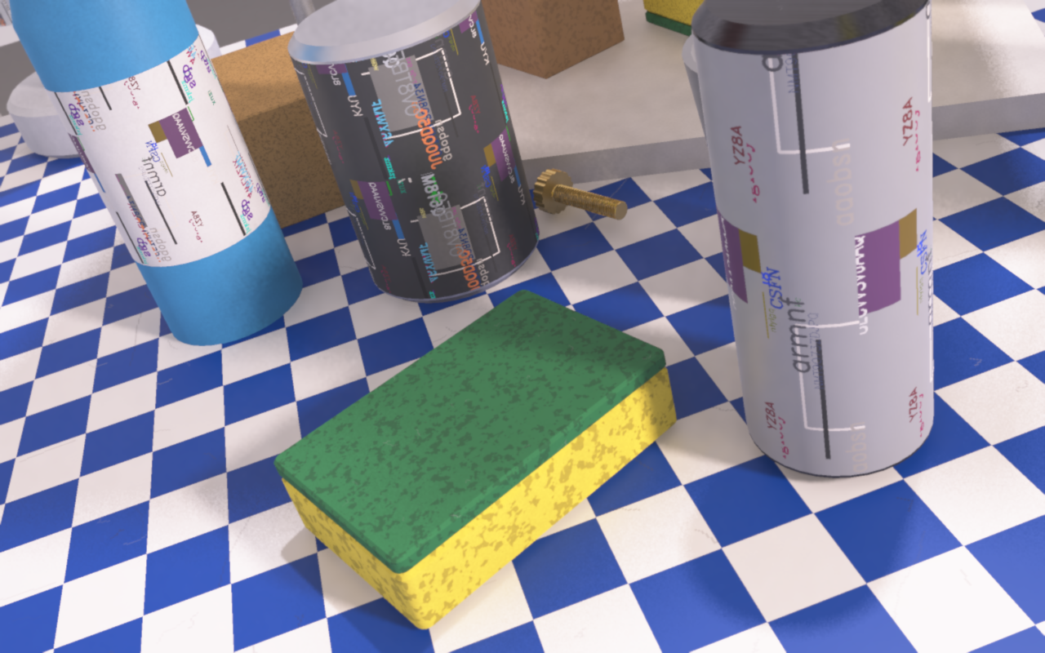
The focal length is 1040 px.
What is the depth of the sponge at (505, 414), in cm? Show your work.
Actual size ≈ 10.8 cm
Opposite edges: (337, 555), (611, 327)
Apparent size = sqrt((611 - 337)^2 + (555 - 327)^2) = 356 px
Distance from the camera = focal length * actual size / apparent size = 1040 * 10.8 / 356 = 31.6 cm
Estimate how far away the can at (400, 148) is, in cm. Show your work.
Actual size ≈ 7.1 cm
Opposite edges: (331, 166), (511, 120)
Apparent size = sqrt((511 - 331)^2 + (166 - 120)^2) = 186 px
Distance from the camera = focal length * actual size / apparent size = 1040 * 7.1 / 186 = 39.7 cm
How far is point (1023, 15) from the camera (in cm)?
47.6
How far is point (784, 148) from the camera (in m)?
0.23
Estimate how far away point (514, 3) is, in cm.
53.2
